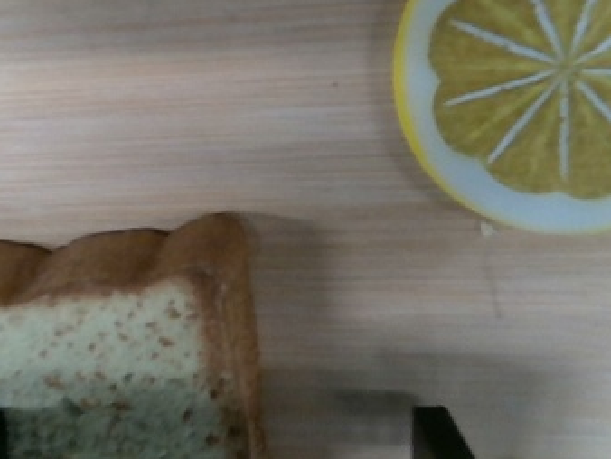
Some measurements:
> To get the lemon slice at (586, 51) straight ahead of the gripper, up or down in its camera view?
up
> left or right of the jaws: the plain bread slice at (37, 452)
left
> What lateral offset do the fingertips have to make up to be aligned with the lemon slice at (586, 51) in centimetres?
6.2 to the right
